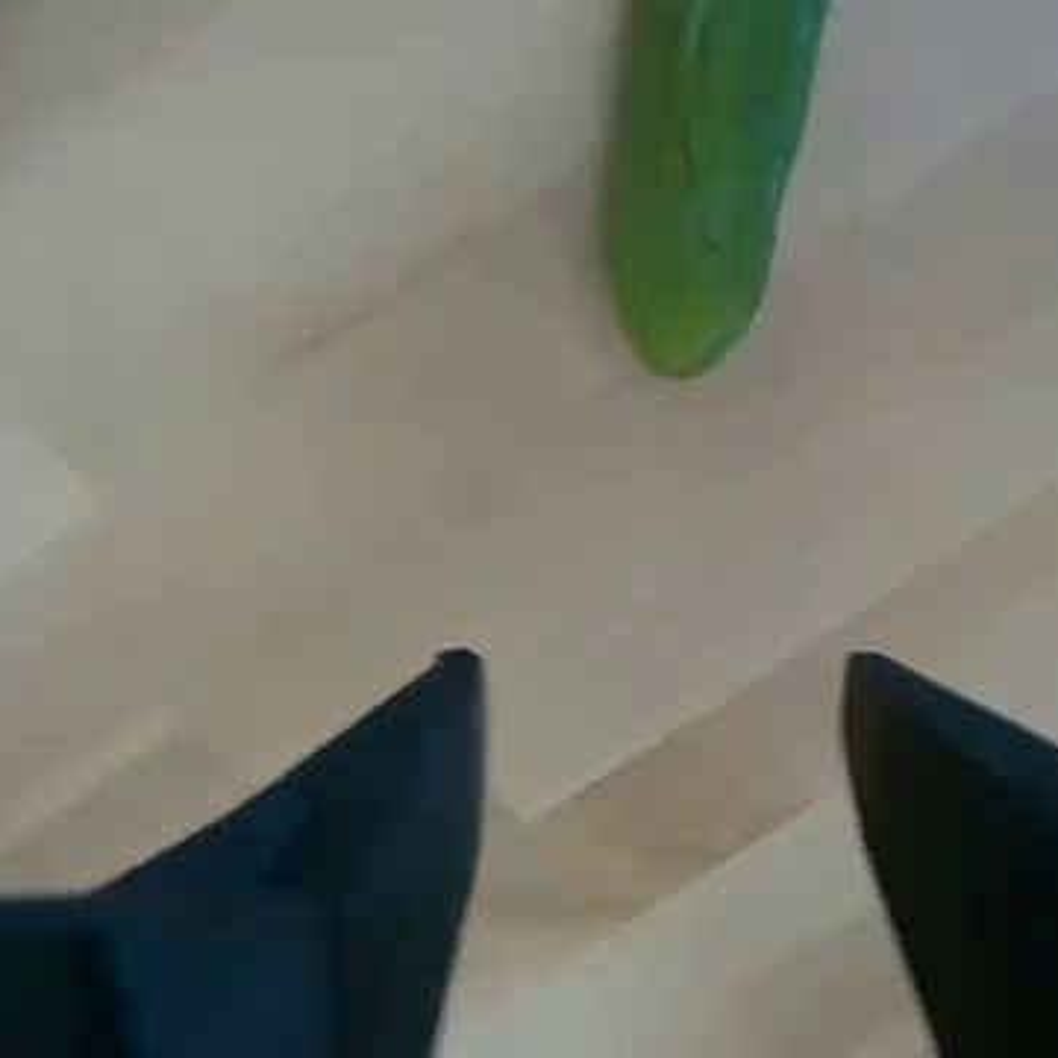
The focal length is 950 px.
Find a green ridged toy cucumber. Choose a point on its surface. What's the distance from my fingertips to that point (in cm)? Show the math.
Where the fingertips would meet: at (676, 693), depth: about 10.9 cm
Green ridged toy cucumber: at (718, 54), depth: about 18.6 cm
Forward = object depth - fingertip depth = 18.6 - 10.9 = 7.7 cm
Right of the fingertips: about 1.6 cm
Down from the fingertips: about -11.3 cm
Distance = sqrt(forward^2 + right^2 + down^2) = sqrt(7.7^2 + 1.6^2 + (-11.3)^2) = 13.8 cm
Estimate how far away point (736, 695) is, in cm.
26.5
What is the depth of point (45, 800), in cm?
26.0
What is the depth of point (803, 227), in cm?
22.5
